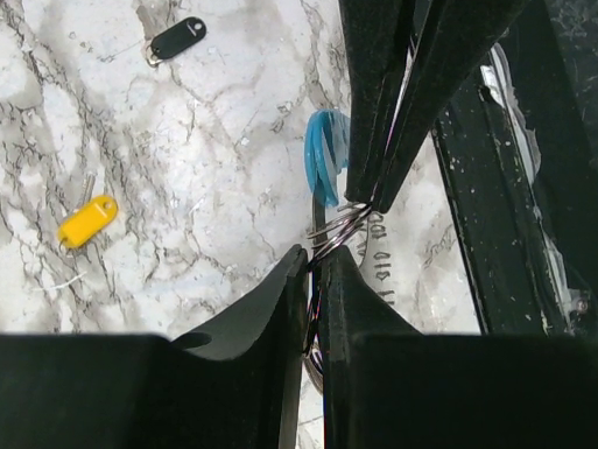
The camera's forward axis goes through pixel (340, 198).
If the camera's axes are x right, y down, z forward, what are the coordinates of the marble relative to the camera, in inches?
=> (-4.7, -1.8, 14.4)
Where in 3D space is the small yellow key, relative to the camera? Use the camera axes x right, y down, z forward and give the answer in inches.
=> (-7.3, 0.4, 13.7)
